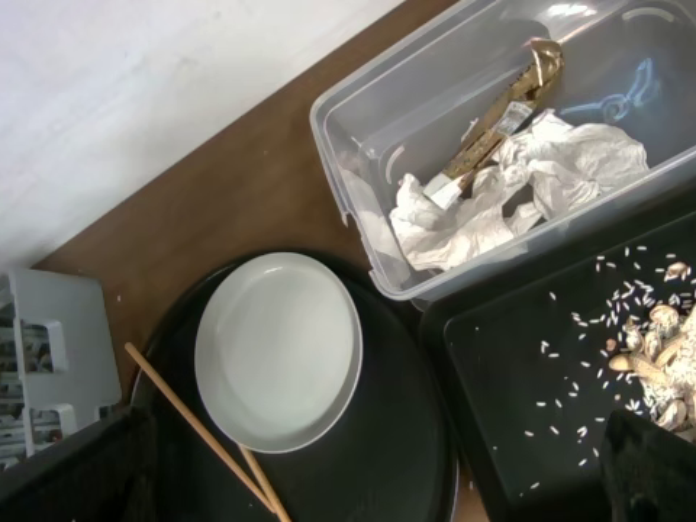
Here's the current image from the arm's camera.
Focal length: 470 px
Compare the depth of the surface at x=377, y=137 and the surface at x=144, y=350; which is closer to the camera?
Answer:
surface at x=377, y=137
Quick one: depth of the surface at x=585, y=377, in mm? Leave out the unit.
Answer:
343
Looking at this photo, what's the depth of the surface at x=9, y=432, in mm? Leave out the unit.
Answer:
503
